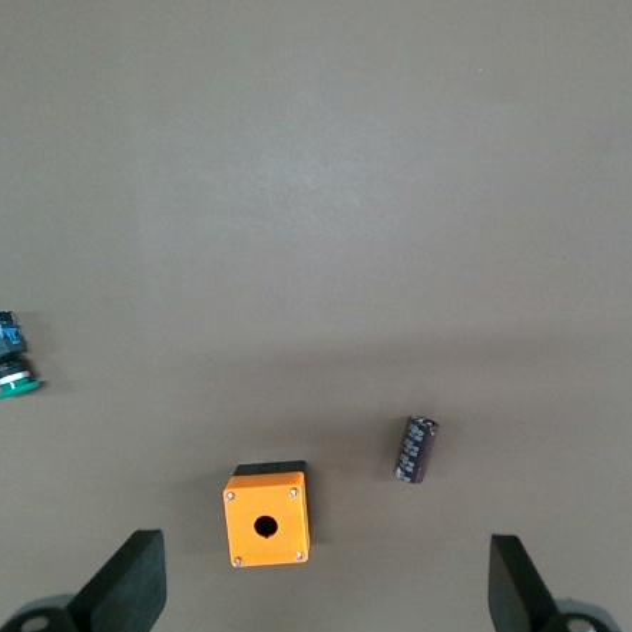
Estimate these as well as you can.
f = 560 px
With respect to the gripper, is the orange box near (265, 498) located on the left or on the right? left
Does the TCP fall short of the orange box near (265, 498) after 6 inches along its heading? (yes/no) Yes.
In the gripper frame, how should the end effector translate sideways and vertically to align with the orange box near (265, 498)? Left: 3.2 inches, down: 4.7 inches.
